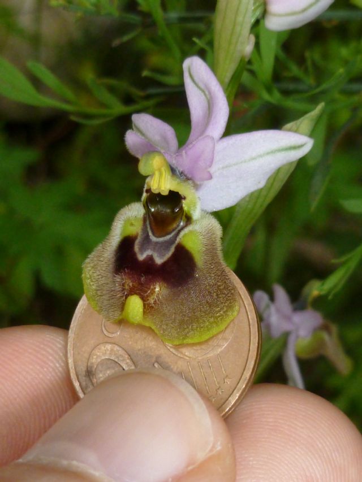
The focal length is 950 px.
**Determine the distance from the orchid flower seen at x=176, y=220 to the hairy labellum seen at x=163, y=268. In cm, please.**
0.5cm

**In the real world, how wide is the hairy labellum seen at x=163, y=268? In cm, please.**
1.5cm

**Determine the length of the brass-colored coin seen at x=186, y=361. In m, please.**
0.019m

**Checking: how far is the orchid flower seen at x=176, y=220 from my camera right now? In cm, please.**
9.3cm

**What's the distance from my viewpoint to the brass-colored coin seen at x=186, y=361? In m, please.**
0.092m

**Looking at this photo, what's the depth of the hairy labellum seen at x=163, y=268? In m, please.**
0.091m

